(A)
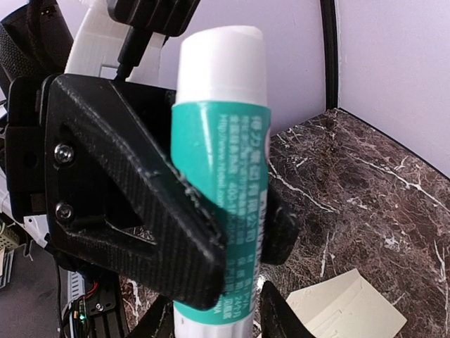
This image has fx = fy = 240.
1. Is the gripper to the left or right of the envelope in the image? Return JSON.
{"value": "left"}
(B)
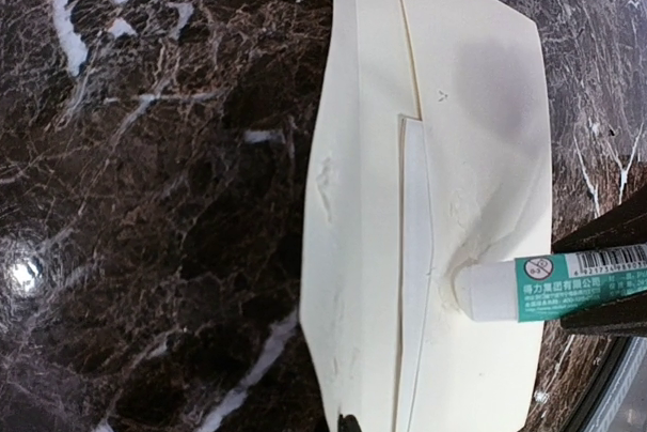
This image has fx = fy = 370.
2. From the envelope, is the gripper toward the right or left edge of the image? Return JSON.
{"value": "left"}
